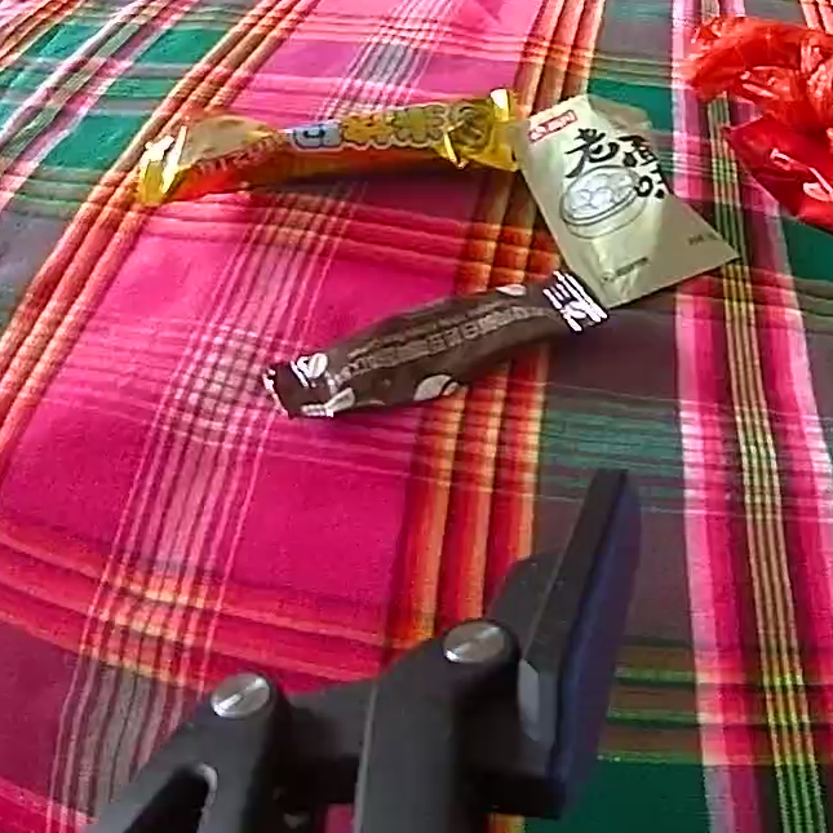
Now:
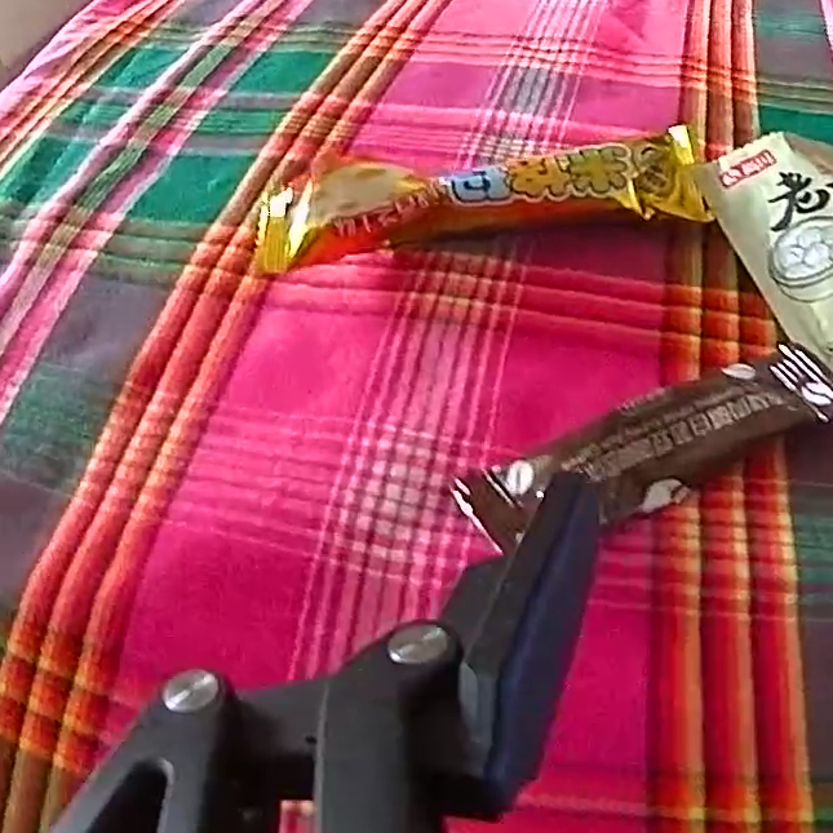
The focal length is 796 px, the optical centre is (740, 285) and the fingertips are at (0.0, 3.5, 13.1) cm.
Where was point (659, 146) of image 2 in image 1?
[478, 106]
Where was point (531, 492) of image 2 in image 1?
[323, 377]
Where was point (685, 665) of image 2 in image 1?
[431, 525]
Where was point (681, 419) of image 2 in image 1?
[454, 324]
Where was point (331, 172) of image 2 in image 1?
[199, 123]
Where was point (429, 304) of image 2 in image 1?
[271, 233]
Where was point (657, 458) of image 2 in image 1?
[431, 356]
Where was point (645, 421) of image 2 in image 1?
[423, 325]
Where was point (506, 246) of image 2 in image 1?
[343, 189]
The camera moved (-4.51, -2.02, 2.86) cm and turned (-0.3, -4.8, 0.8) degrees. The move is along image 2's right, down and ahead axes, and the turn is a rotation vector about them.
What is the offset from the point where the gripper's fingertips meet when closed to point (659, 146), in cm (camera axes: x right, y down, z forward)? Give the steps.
In image 1: (478, 106)
Lens distortion: too large to triangulate
Estimated depth ≈ 23.8 cm
Right of the camera = (x − centre x) × depth ÷ focal length = (659 − 740) × 23.8 ÷ 796 = -2.4 cm
Down from the camera = (y − centre y) × depth ÷ focal length = (146 − 285) × 23.8 ÷ 796 = -4.2 cm
Offset = (right, down, depth) − fingertips = (-2.4, -4.2, 23.8) − (0.0, 3.5, 13.1) = (-2.4, -7.7, 10.7) cm
Between the fingers? no
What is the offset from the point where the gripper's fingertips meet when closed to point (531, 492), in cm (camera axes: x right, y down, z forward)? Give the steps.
In image 1: (323, 377)
Lens distortion: too large to triangulate
Estimated depth ≈ 15.9 cm
Right of the camera ≈ -4.4 cm
Down from the camera ≈ 4.3 cm
Offset = (right, down, depth) − fingertips = (-4.4, 4.3, 15.9) − (0.0, 3.5, 13.1) = (-4.4, 0.8, 2.8) cm
Between the fingers? no
